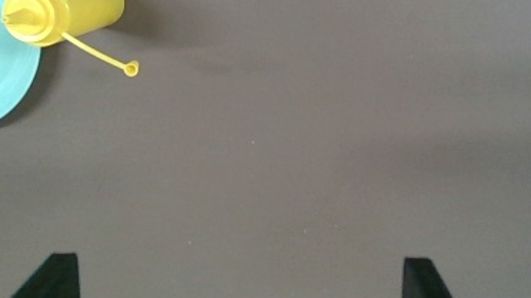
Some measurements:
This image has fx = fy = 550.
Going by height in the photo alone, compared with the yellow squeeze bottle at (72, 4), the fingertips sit lower.
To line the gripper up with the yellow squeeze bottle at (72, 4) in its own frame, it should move 14.2 cm left and 7.8 cm up.
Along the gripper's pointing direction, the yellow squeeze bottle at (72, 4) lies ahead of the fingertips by 25.5 cm.
